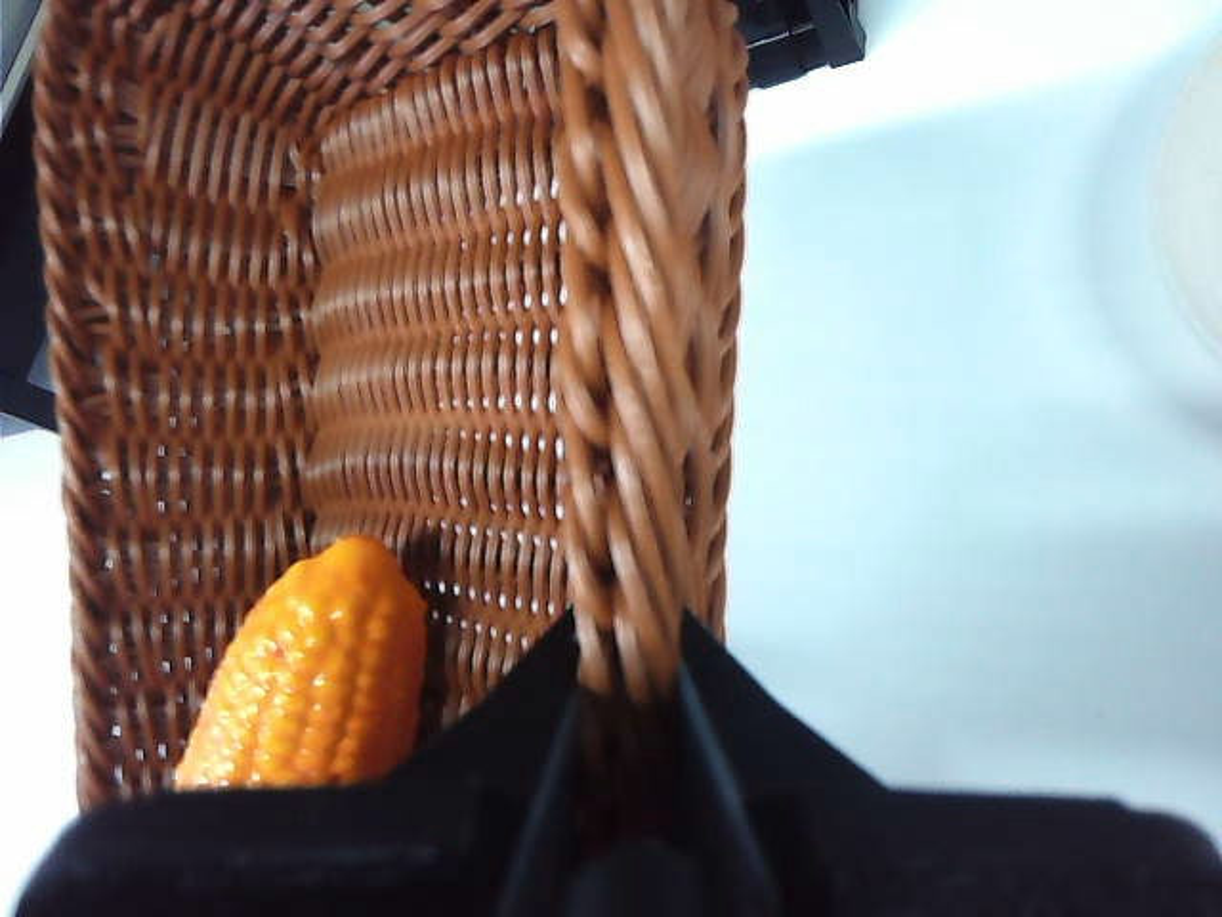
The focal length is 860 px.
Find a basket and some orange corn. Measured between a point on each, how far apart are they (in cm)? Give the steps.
Basket: pixel (392, 258), depth ≈ 21.8 cm
Orange corn: pixel (312, 702), depth ≈ 18.3 cm
Offset across the image ≈ 10.2 cm
Depth offset = 21.8 - 18.3 = 3.5 cm
Distance = √(offset across the image² + depth offset²) = √(10.2² + 3.5²) = 10.8 cm
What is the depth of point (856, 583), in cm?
31.4
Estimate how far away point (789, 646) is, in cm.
31.9
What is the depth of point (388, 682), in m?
0.193
